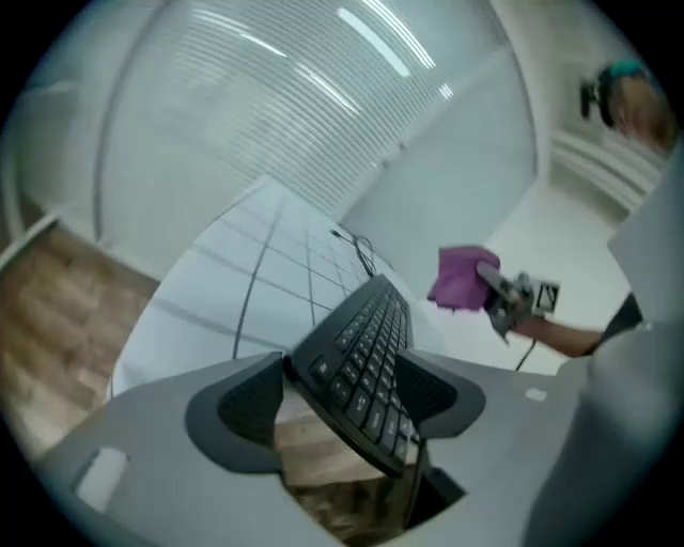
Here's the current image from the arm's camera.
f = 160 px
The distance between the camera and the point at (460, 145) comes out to 57 cm.
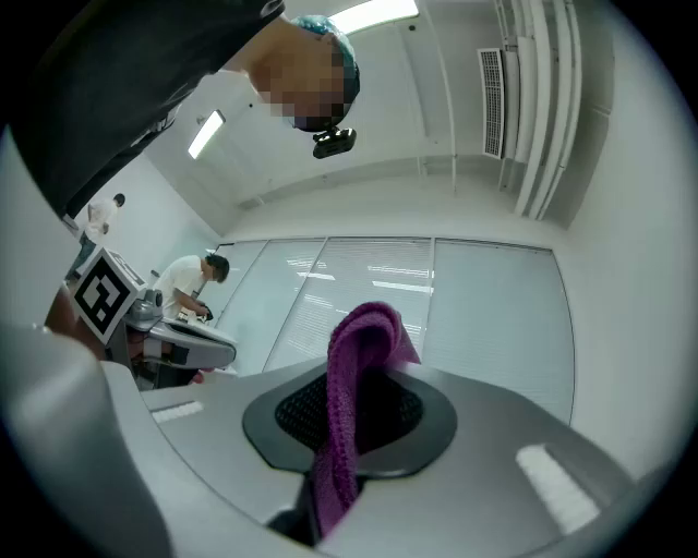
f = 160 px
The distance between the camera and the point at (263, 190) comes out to 285 cm.
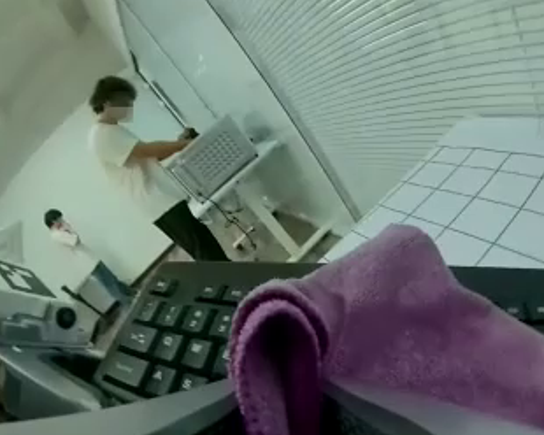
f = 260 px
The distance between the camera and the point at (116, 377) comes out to 13 cm.
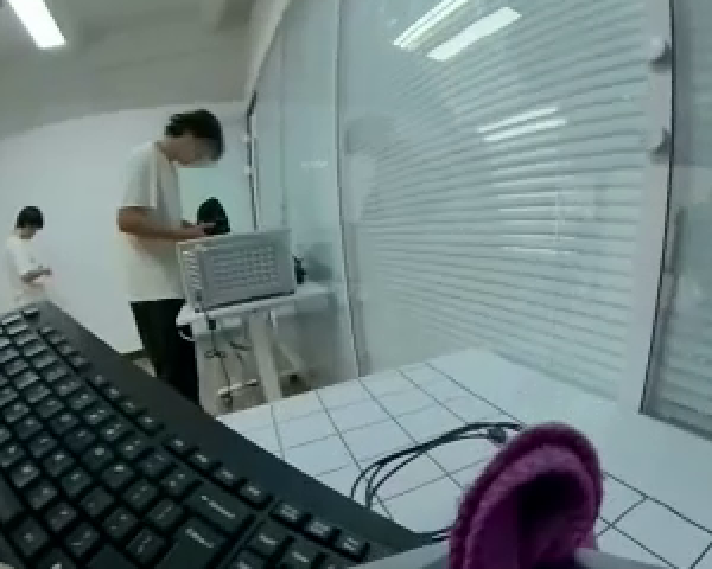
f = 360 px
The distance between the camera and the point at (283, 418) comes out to 47 cm.
